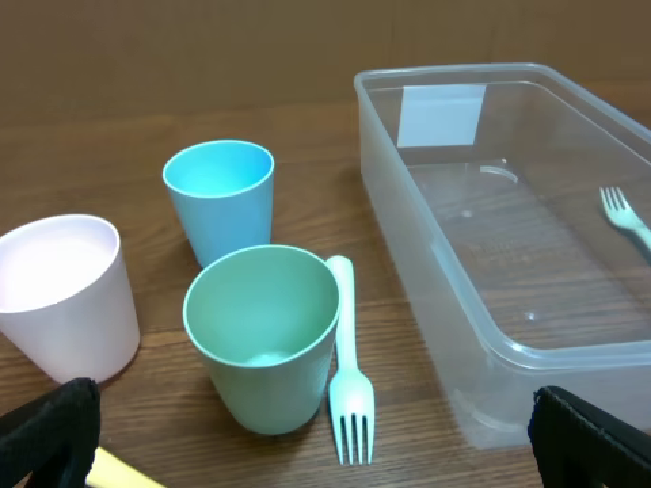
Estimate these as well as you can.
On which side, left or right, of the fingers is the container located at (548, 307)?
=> It's right for the container located at (548, 307).
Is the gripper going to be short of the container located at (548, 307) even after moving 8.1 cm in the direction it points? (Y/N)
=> Y.
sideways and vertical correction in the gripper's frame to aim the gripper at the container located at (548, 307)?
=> Move 16.4 cm to the right and 10.5 cm down.
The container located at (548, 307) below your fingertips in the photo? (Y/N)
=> N.
